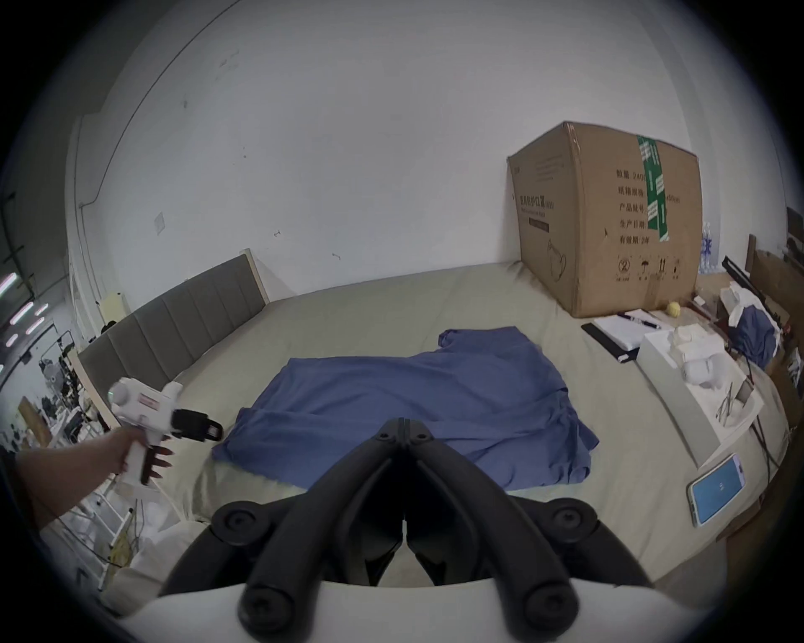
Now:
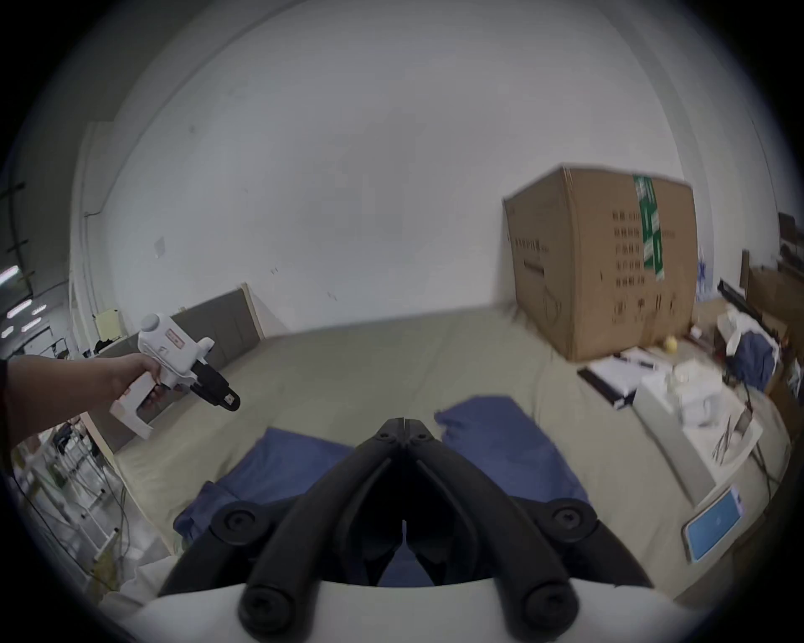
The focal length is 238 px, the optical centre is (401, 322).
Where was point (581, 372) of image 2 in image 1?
[585, 326]
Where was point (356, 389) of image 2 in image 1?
[362, 342]
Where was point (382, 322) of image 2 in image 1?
[387, 280]
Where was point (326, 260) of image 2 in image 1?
[329, 220]
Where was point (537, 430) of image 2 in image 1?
[542, 378]
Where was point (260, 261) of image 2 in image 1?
[262, 226]
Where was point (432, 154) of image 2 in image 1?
[434, 113]
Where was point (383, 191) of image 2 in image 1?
[385, 150]
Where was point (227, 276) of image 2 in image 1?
[229, 244]
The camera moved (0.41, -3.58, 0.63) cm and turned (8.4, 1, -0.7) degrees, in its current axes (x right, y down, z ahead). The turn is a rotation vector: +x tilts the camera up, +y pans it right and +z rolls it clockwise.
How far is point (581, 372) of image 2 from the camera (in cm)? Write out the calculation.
Match in image 1: (585, 326)
Lens distortion: too large to triangulate
Depth: about 47.0 cm
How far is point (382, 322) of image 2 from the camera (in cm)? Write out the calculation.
Match in image 1: (387, 280)
Lens distortion: small
Without the rotation = (387, 280) rotated by (-8.4, -1, 0.7) degrees = (383, 315)
Disparity in y = 315 - 322 = -7 px, too small to triangulate
Depth: about 116.1 cm
